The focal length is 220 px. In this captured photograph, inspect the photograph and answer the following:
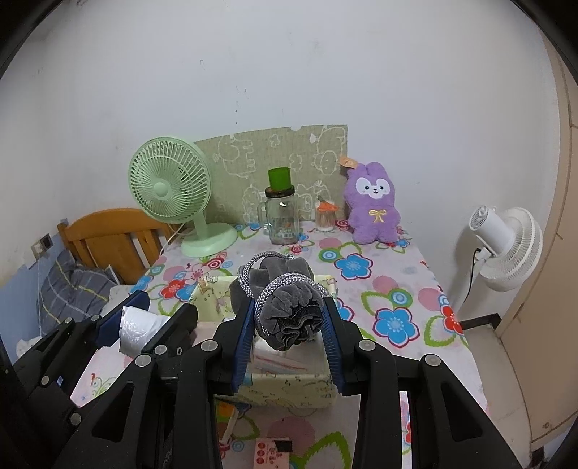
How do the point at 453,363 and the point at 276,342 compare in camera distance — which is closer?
the point at 276,342

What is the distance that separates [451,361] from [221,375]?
34.1 cm

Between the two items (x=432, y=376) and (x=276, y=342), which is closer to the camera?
(x=432, y=376)

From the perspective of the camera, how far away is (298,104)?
50.3 cm

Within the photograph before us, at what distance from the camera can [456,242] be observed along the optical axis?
2.154ft

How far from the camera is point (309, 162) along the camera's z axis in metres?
0.588

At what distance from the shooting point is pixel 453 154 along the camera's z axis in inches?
19.81

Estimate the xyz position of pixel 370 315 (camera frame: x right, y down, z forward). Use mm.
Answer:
(139, 115, 344)

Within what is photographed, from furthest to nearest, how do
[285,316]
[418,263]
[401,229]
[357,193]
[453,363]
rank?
[401,229]
[357,193]
[418,263]
[453,363]
[285,316]

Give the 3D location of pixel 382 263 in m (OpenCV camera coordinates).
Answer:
(0.209, 0.036, 0.457)

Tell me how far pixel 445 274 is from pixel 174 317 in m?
0.943

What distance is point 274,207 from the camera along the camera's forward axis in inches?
20.27

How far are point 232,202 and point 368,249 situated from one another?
426mm

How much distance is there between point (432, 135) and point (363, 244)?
1.310ft

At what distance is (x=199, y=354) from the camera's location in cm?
7.1

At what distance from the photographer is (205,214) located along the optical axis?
70.4cm

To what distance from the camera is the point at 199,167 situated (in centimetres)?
42.5

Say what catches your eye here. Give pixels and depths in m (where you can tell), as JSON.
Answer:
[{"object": "pink packet", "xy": [271, 453]}, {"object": "floral tablecloth", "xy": [394, 289], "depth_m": 0.387}, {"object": "white fan", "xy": [506, 249]}, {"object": "roll", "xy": [139, 325], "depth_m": 0.114}, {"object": "grey velvet drawstring pouch", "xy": [285, 310], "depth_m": 0.105}]
